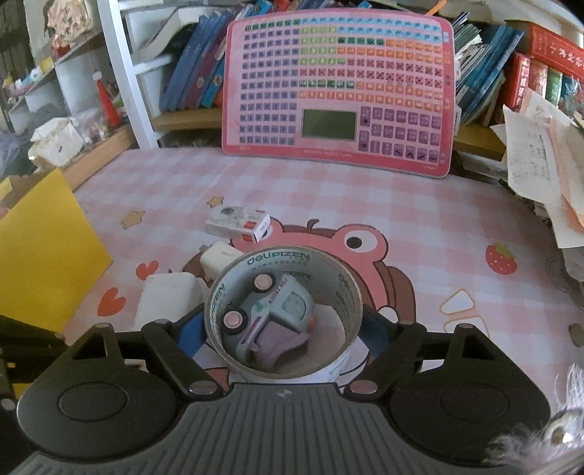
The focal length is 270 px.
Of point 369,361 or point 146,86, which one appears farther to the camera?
point 146,86

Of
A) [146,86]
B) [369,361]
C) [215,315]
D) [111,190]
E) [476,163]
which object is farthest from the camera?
[146,86]

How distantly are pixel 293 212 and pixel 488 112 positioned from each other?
0.355 meters

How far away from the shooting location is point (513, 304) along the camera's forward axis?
6.41 inches

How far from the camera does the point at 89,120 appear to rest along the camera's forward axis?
1.536 feet

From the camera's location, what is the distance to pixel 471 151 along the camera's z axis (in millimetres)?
285

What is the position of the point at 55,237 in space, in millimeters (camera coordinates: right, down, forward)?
(-204, -5, 182)

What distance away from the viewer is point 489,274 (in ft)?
0.618

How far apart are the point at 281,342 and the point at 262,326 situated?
0.012m

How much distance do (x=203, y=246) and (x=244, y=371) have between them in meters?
0.173

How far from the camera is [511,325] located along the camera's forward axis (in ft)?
0.496

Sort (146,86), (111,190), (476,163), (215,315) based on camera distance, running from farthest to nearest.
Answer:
(146,86) → (111,190) → (476,163) → (215,315)

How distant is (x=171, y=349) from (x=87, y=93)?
0.960 meters

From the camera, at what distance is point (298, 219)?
26.7cm

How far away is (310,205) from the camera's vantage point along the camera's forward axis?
0.924ft

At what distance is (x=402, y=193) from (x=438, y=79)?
0.520ft

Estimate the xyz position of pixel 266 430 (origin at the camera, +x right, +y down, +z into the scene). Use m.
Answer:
(-0.003, 0.036, 0.043)

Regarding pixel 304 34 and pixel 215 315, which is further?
pixel 304 34

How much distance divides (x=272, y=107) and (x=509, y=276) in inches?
13.56

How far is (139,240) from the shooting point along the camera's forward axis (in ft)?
0.896

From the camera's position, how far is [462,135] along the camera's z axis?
0.296 meters

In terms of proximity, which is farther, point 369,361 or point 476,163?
point 476,163

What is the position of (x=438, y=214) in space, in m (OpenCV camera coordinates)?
(0.162, -0.030, 0.250)
